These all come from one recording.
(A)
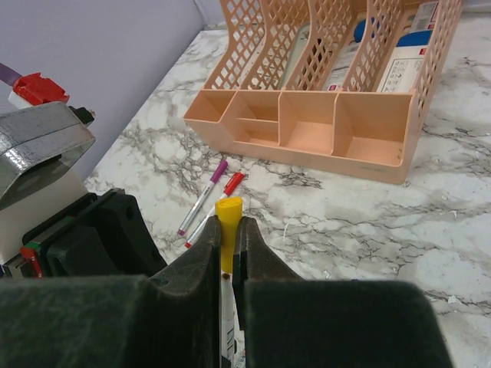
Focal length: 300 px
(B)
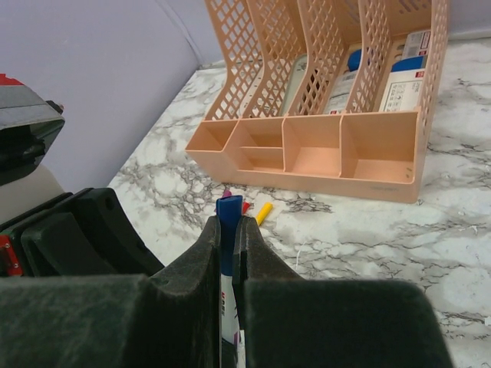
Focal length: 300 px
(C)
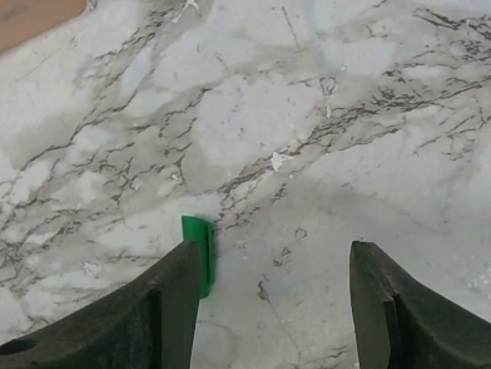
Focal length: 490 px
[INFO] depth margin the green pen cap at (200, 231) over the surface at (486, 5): 0.042 metres
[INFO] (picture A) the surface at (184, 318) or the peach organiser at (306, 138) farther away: the peach organiser at (306, 138)
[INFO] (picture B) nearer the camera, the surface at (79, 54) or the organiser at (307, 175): the organiser at (307, 175)
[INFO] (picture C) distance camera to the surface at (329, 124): 0.232 metres
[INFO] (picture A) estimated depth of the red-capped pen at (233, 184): 0.474 metres
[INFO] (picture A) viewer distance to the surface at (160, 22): 0.762 metres
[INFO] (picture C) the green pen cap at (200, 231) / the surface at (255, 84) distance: 0.077 metres
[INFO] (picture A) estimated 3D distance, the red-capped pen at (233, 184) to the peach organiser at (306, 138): 0.133 metres
